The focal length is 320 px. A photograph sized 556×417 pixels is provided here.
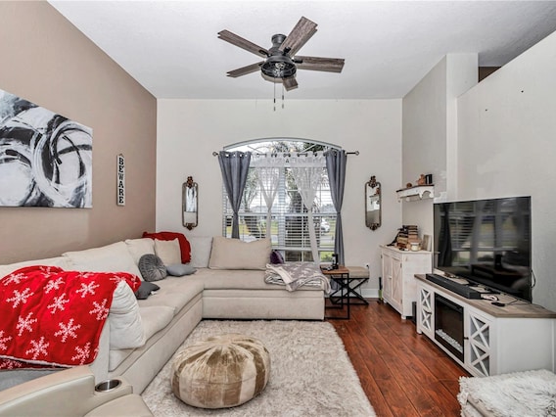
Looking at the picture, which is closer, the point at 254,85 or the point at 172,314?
the point at 172,314

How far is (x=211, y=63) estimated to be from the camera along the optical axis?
3737mm

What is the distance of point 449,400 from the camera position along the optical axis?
7.01 ft

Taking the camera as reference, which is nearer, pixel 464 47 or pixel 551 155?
pixel 551 155

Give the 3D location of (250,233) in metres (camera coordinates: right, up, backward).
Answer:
(-0.45, -0.40, -5.08)

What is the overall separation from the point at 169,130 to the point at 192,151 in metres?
0.49

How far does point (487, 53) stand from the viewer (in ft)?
11.4

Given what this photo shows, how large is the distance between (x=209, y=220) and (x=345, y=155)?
2.36 metres

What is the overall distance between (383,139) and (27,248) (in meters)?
4.59

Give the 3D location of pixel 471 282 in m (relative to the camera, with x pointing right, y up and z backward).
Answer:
(1.77, -0.68, -2.86)

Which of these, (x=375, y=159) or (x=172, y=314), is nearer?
(x=172, y=314)

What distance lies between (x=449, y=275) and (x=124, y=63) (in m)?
4.36

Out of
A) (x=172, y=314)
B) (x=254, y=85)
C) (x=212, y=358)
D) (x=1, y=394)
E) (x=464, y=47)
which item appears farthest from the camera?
(x=254, y=85)

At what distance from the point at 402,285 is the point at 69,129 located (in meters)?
3.90

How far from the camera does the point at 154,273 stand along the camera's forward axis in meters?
3.51

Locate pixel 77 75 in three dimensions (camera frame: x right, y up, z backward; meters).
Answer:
(-1.94, 1.28, -3.08)

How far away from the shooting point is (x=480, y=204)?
2629mm

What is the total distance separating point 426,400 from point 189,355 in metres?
1.64

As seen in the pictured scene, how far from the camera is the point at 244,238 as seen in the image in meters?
5.07

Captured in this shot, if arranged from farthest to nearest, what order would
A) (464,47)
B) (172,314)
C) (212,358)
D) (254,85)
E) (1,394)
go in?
(254,85), (464,47), (172,314), (212,358), (1,394)

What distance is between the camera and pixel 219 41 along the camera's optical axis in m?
3.23

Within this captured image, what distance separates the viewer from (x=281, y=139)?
197 inches

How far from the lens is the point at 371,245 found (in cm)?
492
